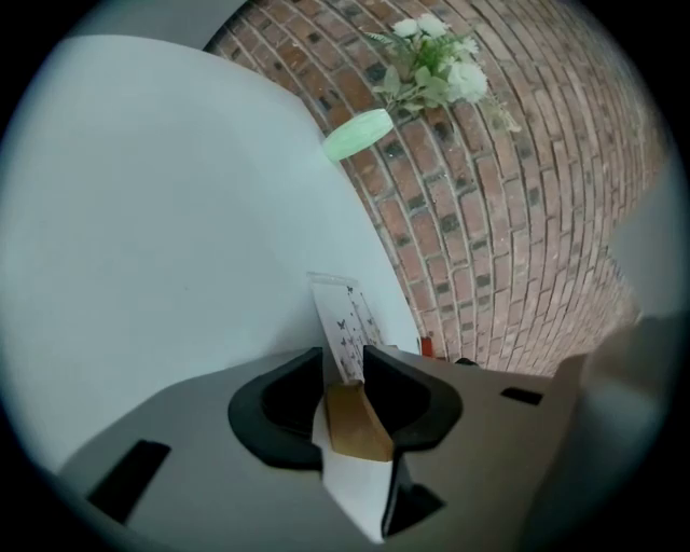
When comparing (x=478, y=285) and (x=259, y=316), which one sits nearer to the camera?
(x=259, y=316)

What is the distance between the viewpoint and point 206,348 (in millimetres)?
55

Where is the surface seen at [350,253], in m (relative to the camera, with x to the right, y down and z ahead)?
(0.011, -0.025, 0.214)

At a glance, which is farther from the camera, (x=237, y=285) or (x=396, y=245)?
(x=396, y=245)

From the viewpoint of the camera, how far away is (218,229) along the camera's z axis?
0.243 ft

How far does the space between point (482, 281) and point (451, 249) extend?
146 millimetres

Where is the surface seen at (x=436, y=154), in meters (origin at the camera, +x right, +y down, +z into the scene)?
(0.186, -0.237, 0.256)

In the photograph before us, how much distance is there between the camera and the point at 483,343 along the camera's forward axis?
477 mm

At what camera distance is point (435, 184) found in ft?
0.949

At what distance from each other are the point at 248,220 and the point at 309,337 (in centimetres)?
8.9

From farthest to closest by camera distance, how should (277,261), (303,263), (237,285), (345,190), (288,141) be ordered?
(345,190) > (288,141) > (303,263) > (277,261) > (237,285)

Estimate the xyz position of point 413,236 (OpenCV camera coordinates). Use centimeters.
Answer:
(16.7, -8.6, 36.2)

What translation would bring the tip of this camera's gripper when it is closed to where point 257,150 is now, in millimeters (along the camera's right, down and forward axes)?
(-83, -160, 2)

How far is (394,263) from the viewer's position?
1.355 feet

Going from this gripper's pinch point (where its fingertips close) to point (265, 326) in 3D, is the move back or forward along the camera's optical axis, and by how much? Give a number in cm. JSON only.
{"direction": "back", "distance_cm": 2.6}

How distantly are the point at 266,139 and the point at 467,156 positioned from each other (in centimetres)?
36.0

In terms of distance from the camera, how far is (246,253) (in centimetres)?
8.7

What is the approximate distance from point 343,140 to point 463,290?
465mm

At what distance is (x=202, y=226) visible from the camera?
66 millimetres

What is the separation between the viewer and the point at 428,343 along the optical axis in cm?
50.7

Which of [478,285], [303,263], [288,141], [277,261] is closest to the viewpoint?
[277,261]

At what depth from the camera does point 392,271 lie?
413 millimetres

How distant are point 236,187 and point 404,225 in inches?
13.55

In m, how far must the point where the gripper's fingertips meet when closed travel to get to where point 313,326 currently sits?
0.033

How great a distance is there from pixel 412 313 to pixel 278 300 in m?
0.480

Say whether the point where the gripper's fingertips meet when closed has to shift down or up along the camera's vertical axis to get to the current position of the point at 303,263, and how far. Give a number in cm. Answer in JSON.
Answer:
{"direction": "up", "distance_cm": 6.1}
